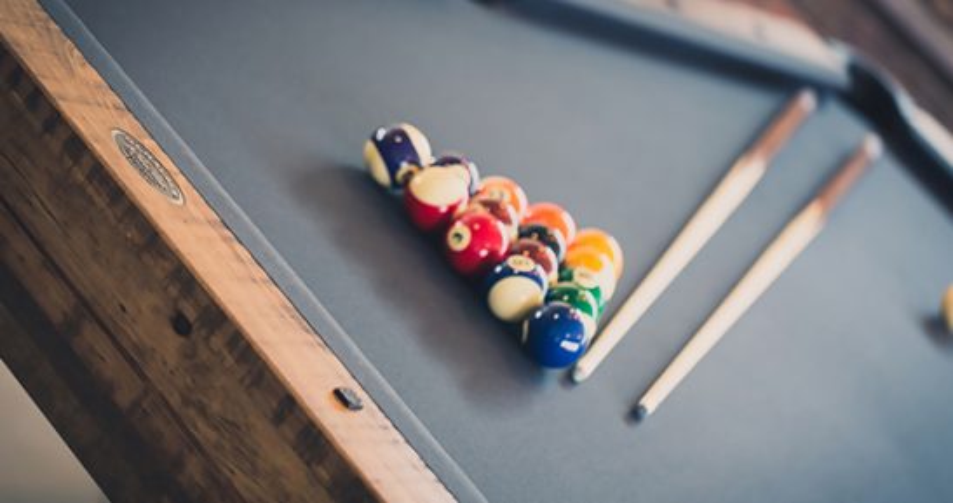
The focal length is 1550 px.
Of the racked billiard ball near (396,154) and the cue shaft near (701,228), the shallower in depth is the racked billiard ball.
